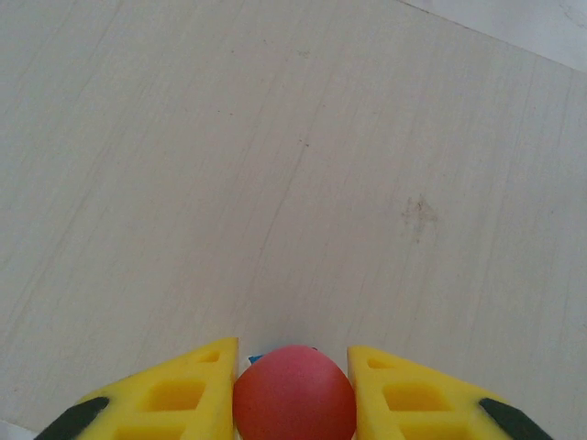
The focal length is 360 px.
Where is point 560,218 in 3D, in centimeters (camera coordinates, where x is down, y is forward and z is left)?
(-0.2, 13.9, -10.4)

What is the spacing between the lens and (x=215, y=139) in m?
0.133

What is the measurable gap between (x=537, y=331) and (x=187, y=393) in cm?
12.2

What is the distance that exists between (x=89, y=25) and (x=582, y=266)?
21.0 cm

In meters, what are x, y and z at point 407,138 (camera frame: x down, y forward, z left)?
(-0.033, 0.140, -0.045)

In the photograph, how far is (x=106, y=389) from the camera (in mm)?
67

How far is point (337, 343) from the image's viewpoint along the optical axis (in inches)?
4.75

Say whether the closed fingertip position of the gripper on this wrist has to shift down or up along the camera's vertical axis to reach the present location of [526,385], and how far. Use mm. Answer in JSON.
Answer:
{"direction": "down", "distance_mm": 20}

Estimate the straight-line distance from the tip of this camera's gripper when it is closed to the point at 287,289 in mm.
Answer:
33

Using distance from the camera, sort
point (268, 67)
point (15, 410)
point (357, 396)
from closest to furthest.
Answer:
point (357, 396), point (15, 410), point (268, 67)

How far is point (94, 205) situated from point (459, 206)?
0.132 m

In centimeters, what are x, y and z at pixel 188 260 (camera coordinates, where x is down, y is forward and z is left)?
(1.3, 12.2, 3.5)

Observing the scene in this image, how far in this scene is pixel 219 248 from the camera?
124mm

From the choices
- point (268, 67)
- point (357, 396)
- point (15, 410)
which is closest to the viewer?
point (357, 396)

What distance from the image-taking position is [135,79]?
0.443 ft

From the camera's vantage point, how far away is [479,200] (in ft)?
0.450

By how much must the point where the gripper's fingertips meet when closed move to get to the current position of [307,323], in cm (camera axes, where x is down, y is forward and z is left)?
(-0.2, 2.8, -0.4)

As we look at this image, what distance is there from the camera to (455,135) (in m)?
0.142

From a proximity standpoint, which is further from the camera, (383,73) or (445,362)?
(383,73)

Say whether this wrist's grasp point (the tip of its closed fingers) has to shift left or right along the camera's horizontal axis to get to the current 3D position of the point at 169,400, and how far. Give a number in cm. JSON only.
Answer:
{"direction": "left", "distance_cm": 2.5}

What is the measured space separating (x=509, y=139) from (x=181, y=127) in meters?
0.129

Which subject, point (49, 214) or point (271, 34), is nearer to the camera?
point (49, 214)

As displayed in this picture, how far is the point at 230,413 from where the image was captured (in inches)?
2.76

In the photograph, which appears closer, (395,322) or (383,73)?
(395,322)

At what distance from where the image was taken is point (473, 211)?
5.35 inches

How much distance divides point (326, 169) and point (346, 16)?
70 millimetres

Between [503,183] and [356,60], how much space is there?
0.076 metres
